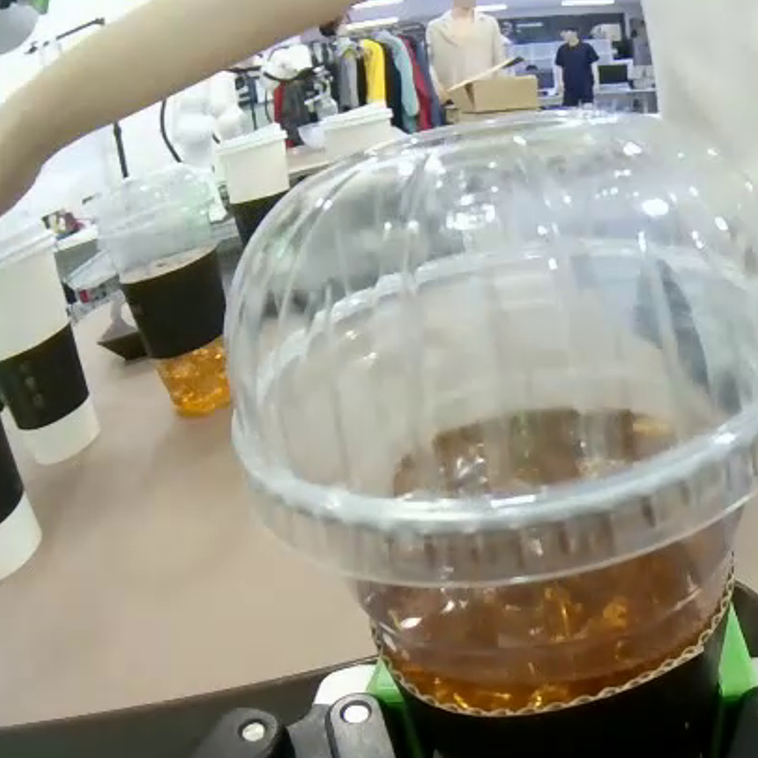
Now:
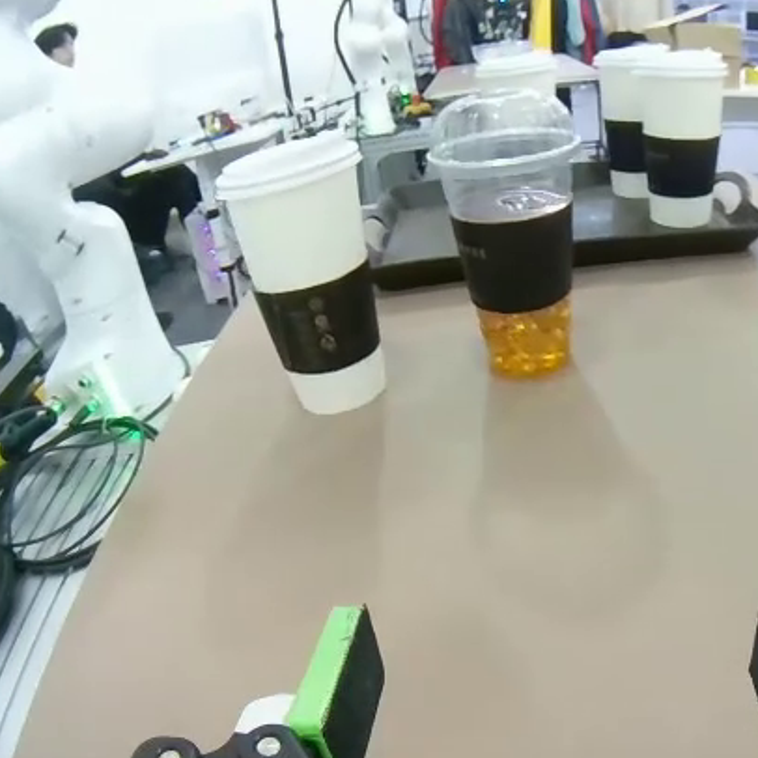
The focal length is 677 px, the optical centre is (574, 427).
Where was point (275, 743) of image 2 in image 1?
on the gripper
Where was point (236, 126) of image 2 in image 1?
[79, 224]
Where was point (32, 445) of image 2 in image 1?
out of view
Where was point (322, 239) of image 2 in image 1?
[22, 313]
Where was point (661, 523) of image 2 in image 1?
[250, 518]
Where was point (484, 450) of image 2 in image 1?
[145, 477]
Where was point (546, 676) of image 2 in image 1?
[122, 640]
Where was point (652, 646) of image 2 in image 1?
[202, 614]
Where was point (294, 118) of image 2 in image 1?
hidden
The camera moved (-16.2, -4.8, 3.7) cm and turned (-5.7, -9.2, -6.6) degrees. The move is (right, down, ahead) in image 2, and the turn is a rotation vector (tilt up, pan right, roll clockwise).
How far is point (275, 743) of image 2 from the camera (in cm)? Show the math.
Match in image 1: it moves with the camera, so can't triangulate
Depth ≈ 8.7 cm
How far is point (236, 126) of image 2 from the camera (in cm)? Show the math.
Match in image 1: (79, 224)
Lens distortion: too large to triangulate
Depth ≈ 202.1 cm
